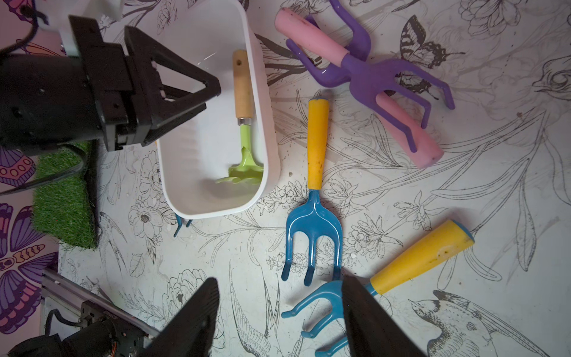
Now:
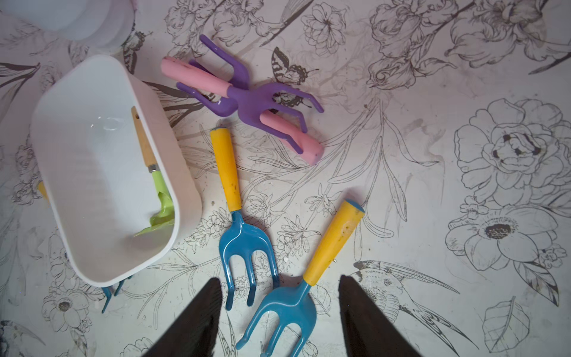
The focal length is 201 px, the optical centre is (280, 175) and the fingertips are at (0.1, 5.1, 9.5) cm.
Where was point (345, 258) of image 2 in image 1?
[425, 281]
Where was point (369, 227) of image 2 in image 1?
[469, 259]
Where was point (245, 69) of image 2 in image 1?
[368, 37]
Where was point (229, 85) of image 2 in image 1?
[346, 52]
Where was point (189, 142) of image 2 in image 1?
[282, 106]
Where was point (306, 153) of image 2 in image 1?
[420, 154]
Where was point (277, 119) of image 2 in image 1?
[394, 105]
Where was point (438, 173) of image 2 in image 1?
out of view
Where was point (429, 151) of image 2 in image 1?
out of view
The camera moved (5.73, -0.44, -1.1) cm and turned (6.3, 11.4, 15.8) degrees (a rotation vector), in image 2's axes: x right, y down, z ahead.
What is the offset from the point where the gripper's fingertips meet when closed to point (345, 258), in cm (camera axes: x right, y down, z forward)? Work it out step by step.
Same point in image 1: (425, 281)
Lens distortion: small
Without the rotation = (425, 281) rotated by (-6.3, -11.4, -15.8) degrees = (400, 259)
Disparity in x = 400 - 345 = 55 px
Pixels from centre = 400 - 280 = 120 px
Depth = (focal length * move right - pixels from centre * move ahead) / disparity = (201 * 5.73 - 120 * (-1.1)) / 55 = (1151.73 - (-132)) / 55 = 1283.73 / 55 = 23.3 cm
Right of the camera: about 7.6 cm
Down from the camera: about 9.1 cm
Offset = (right, down, depth) - fingertips = (7.6, 9.1, 23.3) - (0.1, 5.1, 9.5) = (7.5, 4.0, 13.8) cm
Between the fingers? no
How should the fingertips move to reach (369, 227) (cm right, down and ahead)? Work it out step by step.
Same point in image 1: (469, 259)
Lens distortion: small
Without the rotation = (469, 259) rotated by (-6.3, -11.4, -15.8) degrees = (426, 226)
Disparity in x = 426 - 369 = 57 px
Pixels from centre = 426 - 280 = 146 px
Depth = (focal length * move right - pixels from centre * move ahead) / disparity = (201 * 5.73 - 146 * (-1.1)) / 57 = (1151.73 - (-160.6)) / 57 = 1312.33 / 57 = 23.0 cm
Right of the camera: about 10.2 cm
Down from the camera: about 5.6 cm
Offset = (right, down, depth) - fingertips = (10.2, 5.6, 23.0) - (0.1, 5.1, 9.5) = (10.1, 0.5, 13.5) cm
Between the fingers? no
